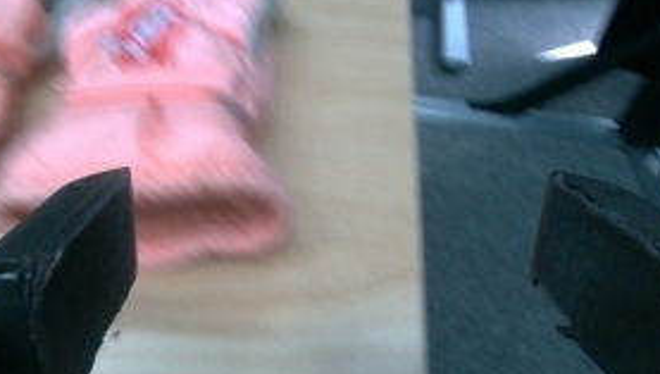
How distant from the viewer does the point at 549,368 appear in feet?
2.740

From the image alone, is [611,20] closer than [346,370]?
No

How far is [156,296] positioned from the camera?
0.582 ft

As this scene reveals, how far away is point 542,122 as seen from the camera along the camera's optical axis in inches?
50.05

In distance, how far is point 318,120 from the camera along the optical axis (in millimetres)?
254

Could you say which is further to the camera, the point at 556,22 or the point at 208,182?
the point at 556,22

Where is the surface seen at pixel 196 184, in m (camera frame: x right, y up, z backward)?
(-0.041, 0.001, -0.155)

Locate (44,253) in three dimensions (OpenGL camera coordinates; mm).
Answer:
(-36, -8, -63)

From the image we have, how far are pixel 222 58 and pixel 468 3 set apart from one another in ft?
5.411

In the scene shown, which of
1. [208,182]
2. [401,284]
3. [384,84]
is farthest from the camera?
[384,84]

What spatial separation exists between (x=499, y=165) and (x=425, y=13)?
674 mm

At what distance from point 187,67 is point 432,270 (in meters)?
0.800

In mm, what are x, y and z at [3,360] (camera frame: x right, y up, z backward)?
(-41, -22, -61)

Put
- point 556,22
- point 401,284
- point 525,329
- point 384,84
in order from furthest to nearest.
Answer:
point 556,22, point 525,329, point 384,84, point 401,284

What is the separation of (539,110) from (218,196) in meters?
1.274

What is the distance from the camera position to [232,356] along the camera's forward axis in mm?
166

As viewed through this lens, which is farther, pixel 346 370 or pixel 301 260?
pixel 301 260

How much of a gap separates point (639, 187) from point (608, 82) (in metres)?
0.385

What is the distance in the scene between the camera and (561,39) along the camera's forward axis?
157.7 cm

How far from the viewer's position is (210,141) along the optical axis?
6.37 inches

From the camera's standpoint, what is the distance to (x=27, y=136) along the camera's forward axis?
0.227 metres

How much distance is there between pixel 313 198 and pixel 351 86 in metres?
0.085

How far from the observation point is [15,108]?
0.239 metres
